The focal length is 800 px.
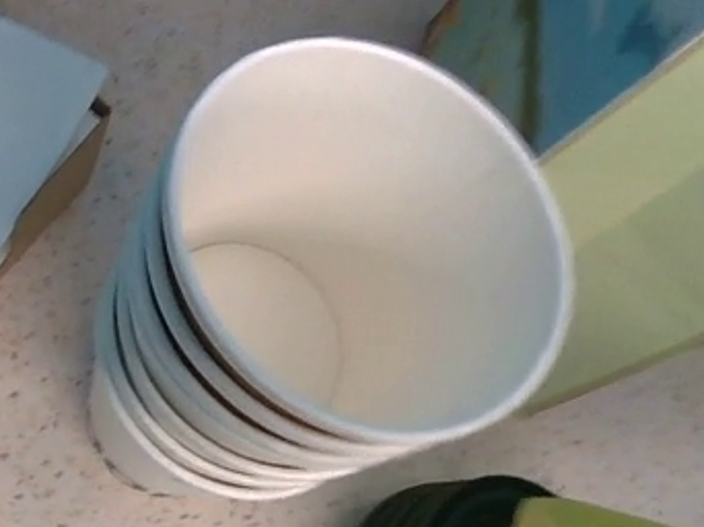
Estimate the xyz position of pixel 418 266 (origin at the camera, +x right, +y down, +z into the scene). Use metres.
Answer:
(0.017, 0.001, 0.211)

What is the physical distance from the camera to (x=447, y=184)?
196 millimetres

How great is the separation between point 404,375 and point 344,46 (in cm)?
8.5

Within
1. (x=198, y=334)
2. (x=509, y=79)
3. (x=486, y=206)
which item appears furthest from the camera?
(x=509, y=79)

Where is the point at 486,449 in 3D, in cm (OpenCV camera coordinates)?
(6.1, 8.6, 38.4)

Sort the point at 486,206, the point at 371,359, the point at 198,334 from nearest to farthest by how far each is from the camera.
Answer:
the point at 198,334 → the point at 486,206 → the point at 371,359

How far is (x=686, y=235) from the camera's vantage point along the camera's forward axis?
27.8cm

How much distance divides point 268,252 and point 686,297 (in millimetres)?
151

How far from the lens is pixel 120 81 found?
0.374 meters

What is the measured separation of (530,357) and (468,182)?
4.5 centimetres

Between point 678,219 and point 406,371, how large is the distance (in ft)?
0.389

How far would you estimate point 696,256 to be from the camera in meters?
0.282

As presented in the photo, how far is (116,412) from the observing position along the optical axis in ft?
0.698

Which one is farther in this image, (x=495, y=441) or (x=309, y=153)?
(x=495, y=441)

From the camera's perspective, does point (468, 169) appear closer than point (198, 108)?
No

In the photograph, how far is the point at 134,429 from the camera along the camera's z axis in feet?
0.674

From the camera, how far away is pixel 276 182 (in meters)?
0.210

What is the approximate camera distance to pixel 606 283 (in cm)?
31.0

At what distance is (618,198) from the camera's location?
0.892 feet

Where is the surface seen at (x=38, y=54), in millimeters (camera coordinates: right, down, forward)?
(-120, -80, 291)

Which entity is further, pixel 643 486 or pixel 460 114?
pixel 643 486

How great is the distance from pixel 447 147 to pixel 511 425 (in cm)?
23.5
